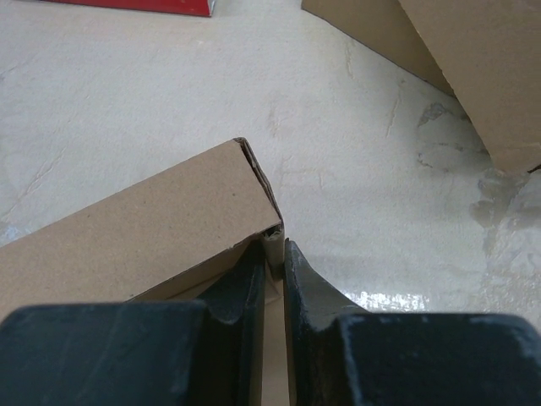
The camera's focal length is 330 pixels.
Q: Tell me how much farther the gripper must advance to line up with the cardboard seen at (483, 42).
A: 7.7 cm
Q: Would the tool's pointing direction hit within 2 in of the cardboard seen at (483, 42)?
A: no
